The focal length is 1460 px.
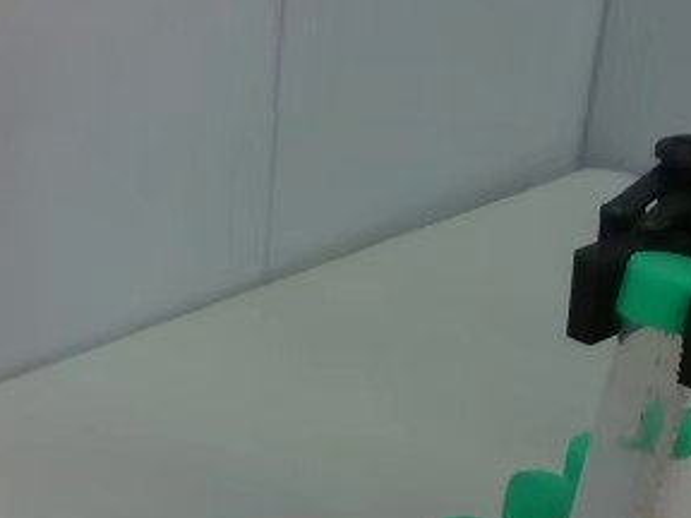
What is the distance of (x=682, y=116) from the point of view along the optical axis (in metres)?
1.06

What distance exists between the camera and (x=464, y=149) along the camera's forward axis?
96.3 centimetres

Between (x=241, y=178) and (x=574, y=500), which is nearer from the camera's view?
(x=574, y=500)

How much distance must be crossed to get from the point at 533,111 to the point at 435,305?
0.831ft

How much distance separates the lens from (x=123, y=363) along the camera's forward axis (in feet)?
2.34

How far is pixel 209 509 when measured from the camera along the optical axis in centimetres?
59.8

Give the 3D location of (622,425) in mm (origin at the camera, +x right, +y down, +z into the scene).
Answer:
(71, 42, 370)

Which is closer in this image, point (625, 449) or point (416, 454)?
point (625, 449)

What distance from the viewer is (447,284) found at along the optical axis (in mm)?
855

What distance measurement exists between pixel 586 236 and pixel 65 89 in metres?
0.41

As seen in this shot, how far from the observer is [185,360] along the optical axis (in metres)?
0.72

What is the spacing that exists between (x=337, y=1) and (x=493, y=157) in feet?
0.78

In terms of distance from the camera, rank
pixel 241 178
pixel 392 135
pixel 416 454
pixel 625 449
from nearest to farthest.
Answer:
pixel 625 449 < pixel 416 454 < pixel 241 178 < pixel 392 135

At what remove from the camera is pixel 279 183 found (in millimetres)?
810

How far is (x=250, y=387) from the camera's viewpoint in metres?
0.70

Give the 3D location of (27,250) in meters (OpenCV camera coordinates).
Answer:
(-0.145, -0.004, 0.671)

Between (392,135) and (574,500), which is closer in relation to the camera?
(574,500)

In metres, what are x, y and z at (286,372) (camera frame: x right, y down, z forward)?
(-0.029, 0.057, 0.724)

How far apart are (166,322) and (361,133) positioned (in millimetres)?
176

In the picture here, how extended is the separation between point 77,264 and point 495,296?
261mm

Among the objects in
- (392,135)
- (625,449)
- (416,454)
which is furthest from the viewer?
(392,135)

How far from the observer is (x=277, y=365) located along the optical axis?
0.73 m

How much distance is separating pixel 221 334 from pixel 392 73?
204 millimetres
